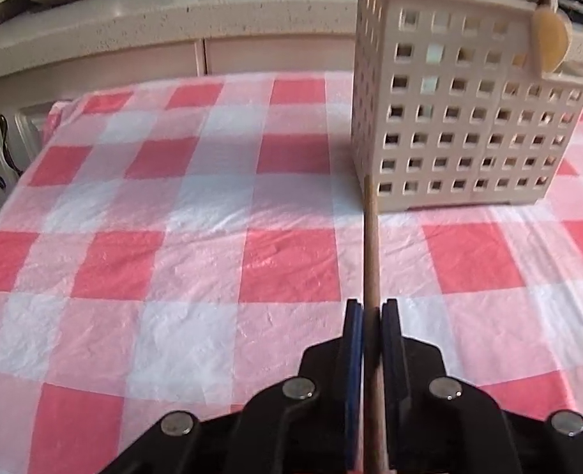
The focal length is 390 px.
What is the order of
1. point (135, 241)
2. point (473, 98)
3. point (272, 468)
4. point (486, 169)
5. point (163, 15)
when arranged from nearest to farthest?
1. point (272, 468)
2. point (473, 98)
3. point (486, 169)
4. point (135, 241)
5. point (163, 15)

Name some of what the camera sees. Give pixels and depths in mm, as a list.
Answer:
- brown chopstick (371, 243): 155 mm

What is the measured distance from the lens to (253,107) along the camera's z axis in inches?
14.85

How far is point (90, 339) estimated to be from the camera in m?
0.201

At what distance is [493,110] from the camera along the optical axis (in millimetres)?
199

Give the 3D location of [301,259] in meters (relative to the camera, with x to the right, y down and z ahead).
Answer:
(0.006, 0.013, 0.236)

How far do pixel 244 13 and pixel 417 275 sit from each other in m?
0.320

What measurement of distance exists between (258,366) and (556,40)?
0.755ft

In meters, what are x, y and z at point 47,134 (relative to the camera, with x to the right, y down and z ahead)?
(-0.318, -0.120, 0.421)

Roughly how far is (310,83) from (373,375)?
0.365m

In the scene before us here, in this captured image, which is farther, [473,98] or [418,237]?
[418,237]

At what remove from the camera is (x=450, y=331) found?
19.3 centimetres

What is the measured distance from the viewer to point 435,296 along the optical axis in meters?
0.210

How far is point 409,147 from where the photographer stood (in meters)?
0.220

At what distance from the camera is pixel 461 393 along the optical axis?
70 millimetres

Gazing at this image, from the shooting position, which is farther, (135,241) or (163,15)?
(163,15)

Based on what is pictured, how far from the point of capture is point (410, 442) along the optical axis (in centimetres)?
6.4

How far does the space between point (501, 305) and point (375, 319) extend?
121 mm
